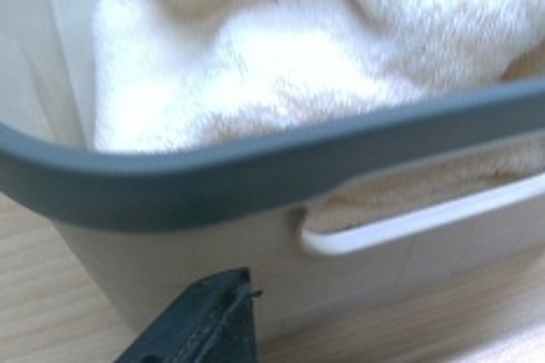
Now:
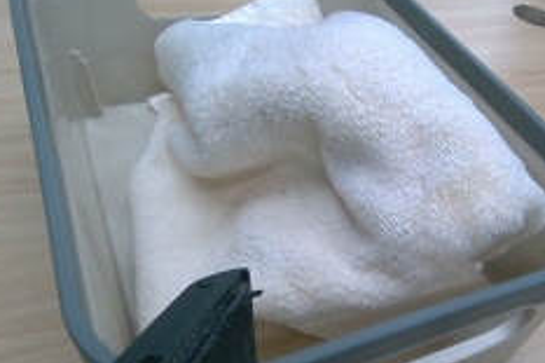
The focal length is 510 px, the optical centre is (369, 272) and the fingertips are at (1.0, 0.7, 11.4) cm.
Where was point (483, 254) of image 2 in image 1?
[543, 41]
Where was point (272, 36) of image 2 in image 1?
out of view
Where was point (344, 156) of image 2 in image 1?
out of view
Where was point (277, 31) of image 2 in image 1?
out of view
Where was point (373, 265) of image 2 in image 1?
[390, 67]
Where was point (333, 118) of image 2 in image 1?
out of view
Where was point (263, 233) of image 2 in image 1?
[245, 42]
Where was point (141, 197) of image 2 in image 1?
[104, 36]
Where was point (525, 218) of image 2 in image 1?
out of view
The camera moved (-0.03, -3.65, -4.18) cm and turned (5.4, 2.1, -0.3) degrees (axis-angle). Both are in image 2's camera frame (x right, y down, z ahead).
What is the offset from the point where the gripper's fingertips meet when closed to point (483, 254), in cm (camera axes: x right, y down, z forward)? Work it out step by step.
Same point in image 1: (543, 41)
Lens distortion: small
Without the rotation = (543, 41) rotated by (-5.4, -2.1, 0.3) degrees = (517, 100)
Disparity in y = 100 - 254 = -154 px
Pixels from centre = 100 - 272 = -172 px
Depth = (focal length * move down - pixels from centre * move ahead) / disparity = (510 * (-3.65) - (-172) * (-4.18)) / (-154) = (-1861.5 - 718.96) / (-154) = -2580.46 / (-154) = 16.8 cm
Right of the camera = (x - centre x) * depth / focal length = (483 - 369) * 16.8 / 510 = 3.8 cm
Down from the camera = (y - centre y) * depth / focal length = (254 - 272) * 16.8 / 510 = -0.6 cm
From the fingertips = (right, down, depth) - fingertips = (3.8, -0.6, 16.8) - (1.0, 0.7, 11.4) = (2.8, -1.3, 5.4) cm
Would closing now pinch that exact spot? no
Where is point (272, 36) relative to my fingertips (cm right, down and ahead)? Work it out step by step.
Same point in image 1: out of view, so can't triangulate
Estimated depth: about 19.3 cm
Right of the camera = (x - centre x) * depth / focal length = (272 - 369) * 19.3 / 510 = -3.7 cm
Down from the camera = (y - centre y) * depth / focal length = (36 - 272) * 19.3 / 510 = -8.9 cm
From the fingertips = (right, down, depth) - fingertips = (-3.7, -8.9, 19.3) - (1.0, 0.7, 11.4) = (-4.7, -9.6, 7.9) cm
Would closing now pinch that exact spot? no
